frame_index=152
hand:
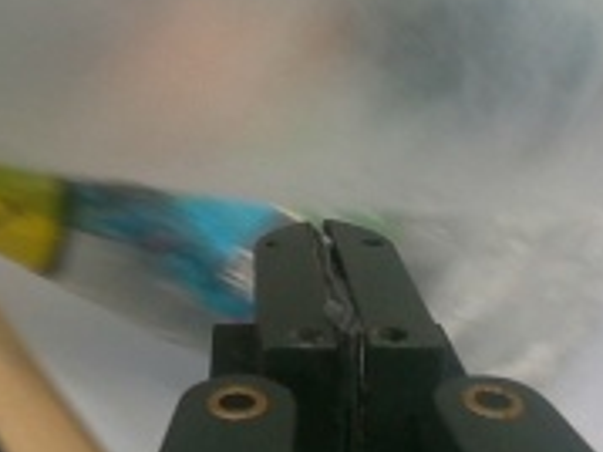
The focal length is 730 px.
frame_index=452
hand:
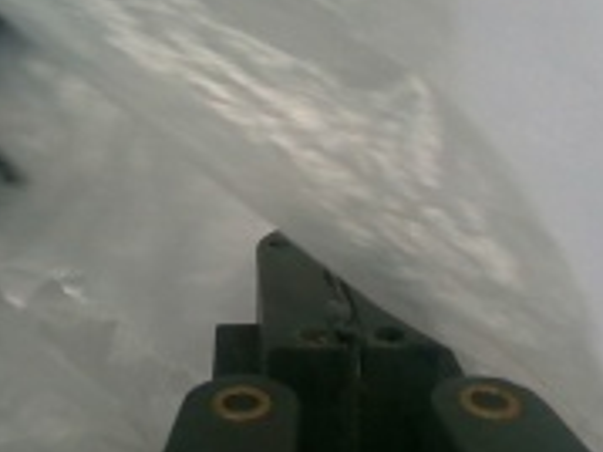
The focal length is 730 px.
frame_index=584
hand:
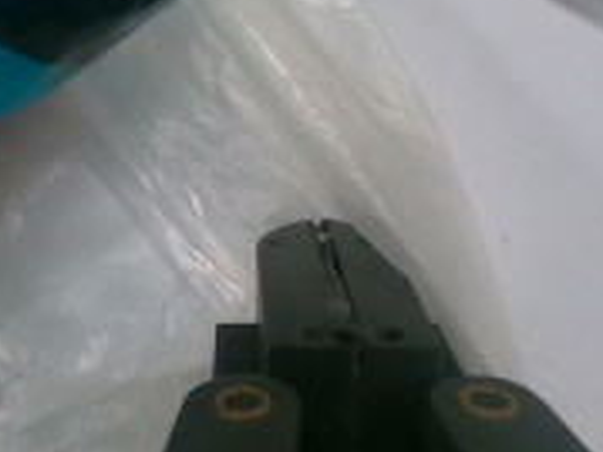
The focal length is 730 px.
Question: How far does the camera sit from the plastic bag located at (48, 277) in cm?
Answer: 11.0 cm

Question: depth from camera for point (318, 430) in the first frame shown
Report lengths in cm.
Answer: 8.0 cm

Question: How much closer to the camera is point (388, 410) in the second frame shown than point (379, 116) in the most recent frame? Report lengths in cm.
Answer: 2.9 cm

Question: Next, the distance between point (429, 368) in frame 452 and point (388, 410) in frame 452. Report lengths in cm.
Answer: 0.6 cm

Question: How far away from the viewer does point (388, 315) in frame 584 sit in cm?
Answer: 8.3 cm

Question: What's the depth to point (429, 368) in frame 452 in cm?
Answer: 8.0 cm

